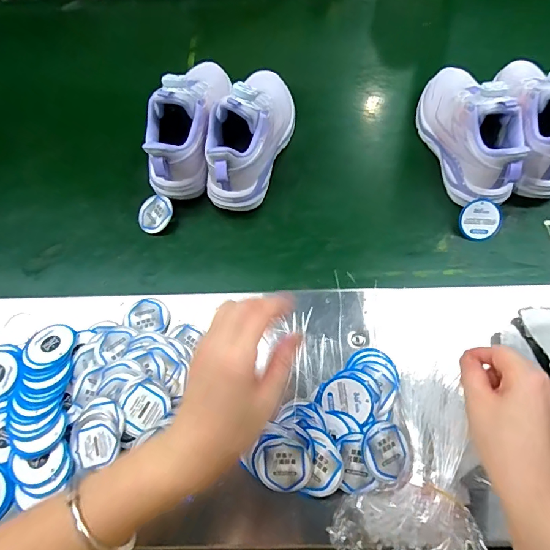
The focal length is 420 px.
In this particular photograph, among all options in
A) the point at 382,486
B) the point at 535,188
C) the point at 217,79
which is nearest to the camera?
the point at 382,486

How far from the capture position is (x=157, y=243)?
510 mm

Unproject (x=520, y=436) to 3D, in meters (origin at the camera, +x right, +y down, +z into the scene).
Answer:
(0.160, 0.105, 0.273)

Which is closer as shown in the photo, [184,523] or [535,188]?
[184,523]

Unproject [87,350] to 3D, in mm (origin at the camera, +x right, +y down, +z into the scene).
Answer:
(-190, 77, 424)

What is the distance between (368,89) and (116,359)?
0.501m

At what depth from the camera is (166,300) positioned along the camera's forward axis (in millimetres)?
457

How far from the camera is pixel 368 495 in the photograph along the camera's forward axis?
0.354m

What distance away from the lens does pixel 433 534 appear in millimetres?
336

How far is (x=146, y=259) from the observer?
498 mm

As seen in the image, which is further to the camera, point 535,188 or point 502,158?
point 535,188

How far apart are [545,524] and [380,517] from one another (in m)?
0.131

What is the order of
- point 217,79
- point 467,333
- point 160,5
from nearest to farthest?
point 467,333
point 217,79
point 160,5

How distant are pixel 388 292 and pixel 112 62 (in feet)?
1.844

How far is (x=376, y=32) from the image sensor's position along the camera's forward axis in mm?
663

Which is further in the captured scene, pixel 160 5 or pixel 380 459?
pixel 160 5

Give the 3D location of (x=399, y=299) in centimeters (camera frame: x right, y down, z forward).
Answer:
(13.4, 2.6, 45.0)

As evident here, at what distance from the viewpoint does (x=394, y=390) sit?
394 mm

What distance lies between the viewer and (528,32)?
2.063 ft

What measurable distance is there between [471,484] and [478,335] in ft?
0.472

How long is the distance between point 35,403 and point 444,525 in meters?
0.377

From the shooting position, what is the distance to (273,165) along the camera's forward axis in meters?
0.532

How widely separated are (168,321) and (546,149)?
1.488 feet
